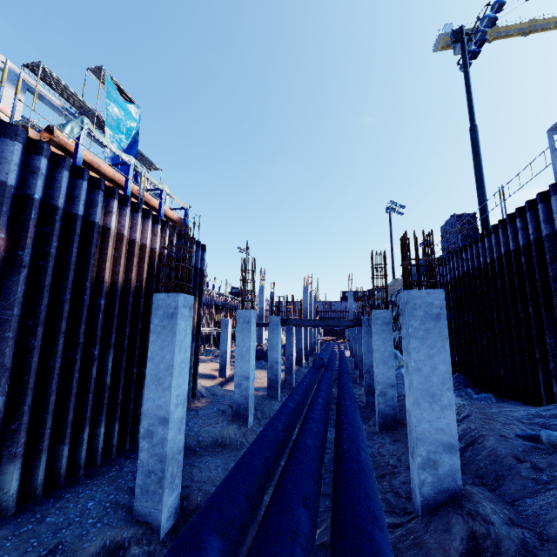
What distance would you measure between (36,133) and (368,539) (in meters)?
10.5

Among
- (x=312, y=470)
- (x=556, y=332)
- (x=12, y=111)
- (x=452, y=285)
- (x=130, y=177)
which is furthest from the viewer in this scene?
(x=452, y=285)

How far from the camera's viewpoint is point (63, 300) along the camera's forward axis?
6.38 meters

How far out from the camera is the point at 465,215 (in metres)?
15.7

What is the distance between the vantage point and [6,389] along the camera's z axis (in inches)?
206

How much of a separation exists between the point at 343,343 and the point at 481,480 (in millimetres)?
46019

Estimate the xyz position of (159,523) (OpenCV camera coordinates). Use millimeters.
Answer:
(-2159, 4453, 5062)

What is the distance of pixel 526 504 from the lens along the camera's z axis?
4137 millimetres

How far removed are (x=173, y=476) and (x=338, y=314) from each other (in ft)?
180

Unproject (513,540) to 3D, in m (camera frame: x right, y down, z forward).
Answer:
(2.92, 3.26, 3.46)

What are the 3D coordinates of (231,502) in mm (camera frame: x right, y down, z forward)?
(-579, 2787, 3463)

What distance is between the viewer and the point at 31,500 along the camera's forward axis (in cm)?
563

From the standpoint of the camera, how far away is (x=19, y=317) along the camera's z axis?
549 cm

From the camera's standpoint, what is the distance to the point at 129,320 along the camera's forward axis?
27.3ft

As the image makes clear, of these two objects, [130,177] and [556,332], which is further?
[130,177]

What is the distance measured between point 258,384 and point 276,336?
6424mm

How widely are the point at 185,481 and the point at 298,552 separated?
480 centimetres

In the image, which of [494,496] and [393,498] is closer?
[494,496]

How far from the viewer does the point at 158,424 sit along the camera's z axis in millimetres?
5398

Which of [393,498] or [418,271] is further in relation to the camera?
[393,498]

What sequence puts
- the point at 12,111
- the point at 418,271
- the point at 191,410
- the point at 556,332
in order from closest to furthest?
the point at 418,271 < the point at 12,111 < the point at 556,332 < the point at 191,410

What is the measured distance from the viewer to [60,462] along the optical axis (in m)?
6.21

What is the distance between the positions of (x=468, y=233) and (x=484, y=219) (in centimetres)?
348
